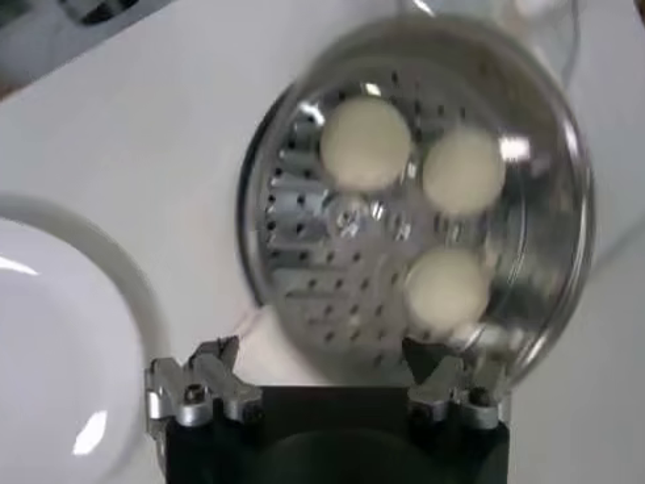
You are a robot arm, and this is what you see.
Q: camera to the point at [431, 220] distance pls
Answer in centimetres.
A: 39.9 centimetres, roughly.
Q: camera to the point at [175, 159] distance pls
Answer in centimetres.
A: 46.2 centimetres, roughly.
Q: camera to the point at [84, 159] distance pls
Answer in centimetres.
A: 43.3 centimetres, roughly.
